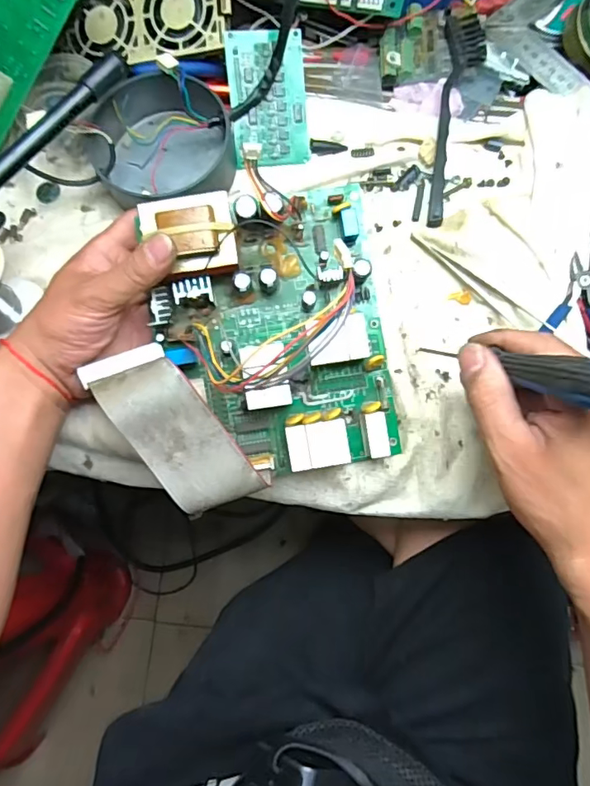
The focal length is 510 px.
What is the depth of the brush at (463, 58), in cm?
40.5
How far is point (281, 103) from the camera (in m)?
0.401
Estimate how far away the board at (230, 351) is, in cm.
33.9
